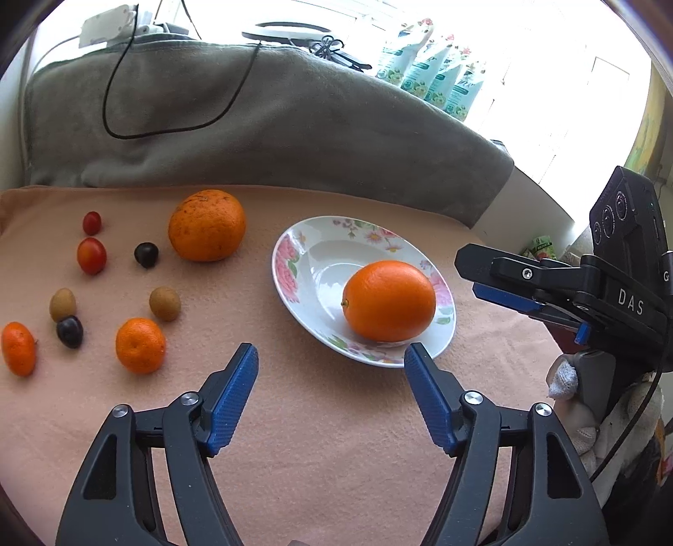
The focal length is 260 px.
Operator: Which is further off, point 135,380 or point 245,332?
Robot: point 245,332
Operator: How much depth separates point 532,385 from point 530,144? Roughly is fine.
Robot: approx. 100 cm
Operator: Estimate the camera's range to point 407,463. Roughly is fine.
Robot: approx. 14 cm
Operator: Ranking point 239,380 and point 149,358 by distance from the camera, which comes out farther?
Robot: point 149,358
